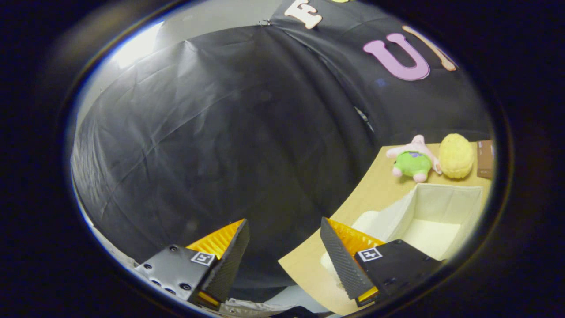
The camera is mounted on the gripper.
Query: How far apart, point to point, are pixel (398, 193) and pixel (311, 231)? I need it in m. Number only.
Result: 0.414
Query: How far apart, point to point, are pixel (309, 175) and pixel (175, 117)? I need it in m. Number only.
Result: 0.604
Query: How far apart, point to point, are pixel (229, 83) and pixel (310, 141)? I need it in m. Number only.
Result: 0.463
